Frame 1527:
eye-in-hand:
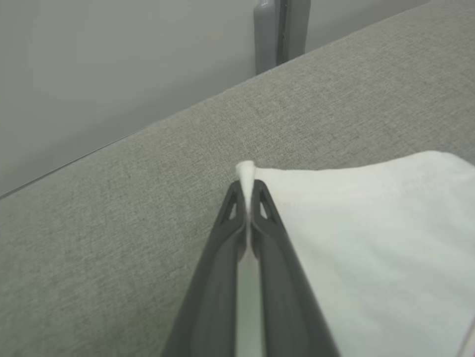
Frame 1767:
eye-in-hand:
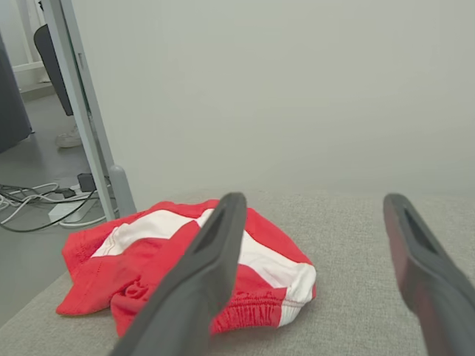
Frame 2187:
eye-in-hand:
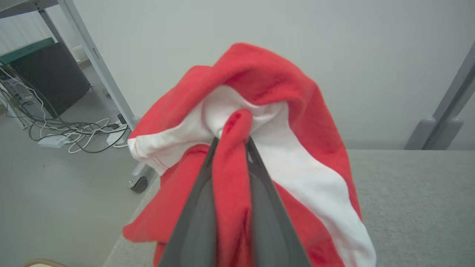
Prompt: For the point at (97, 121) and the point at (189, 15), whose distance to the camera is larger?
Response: the point at (97, 121)

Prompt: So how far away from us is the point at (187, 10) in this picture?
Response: about 42.0 cm

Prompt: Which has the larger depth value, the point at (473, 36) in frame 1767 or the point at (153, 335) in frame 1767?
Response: the point at (473, 36) in frame 1767

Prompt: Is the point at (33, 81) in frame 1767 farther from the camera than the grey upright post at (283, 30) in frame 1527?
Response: yep

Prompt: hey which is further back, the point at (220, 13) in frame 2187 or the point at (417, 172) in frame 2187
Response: the point at (220, 13) in frame 2187

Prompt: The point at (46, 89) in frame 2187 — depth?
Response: about 122.0 cm

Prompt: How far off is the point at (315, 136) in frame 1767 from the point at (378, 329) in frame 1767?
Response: about 52.7 cm

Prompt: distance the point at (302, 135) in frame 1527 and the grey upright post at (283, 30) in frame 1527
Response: about 35.7 cm

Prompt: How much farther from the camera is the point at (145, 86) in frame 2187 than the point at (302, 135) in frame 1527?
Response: 46.6 cm

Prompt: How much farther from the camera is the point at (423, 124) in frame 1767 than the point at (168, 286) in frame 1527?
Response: 51.4 cm

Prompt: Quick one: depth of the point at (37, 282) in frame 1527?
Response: about 11.4 cm

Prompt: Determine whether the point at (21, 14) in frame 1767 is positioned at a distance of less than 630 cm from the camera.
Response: yep

